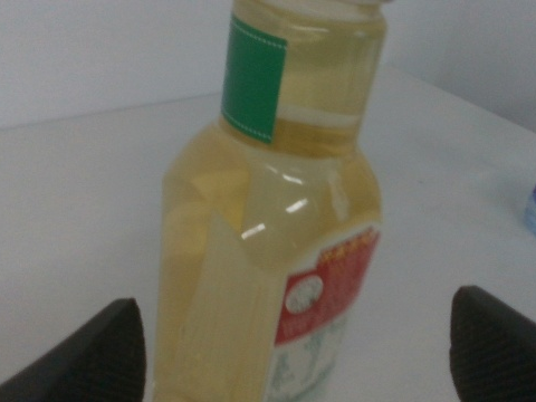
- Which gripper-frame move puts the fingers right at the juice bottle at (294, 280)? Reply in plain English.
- 2 mm left, 0 mm up and 19 mm forward in the gripper frame.
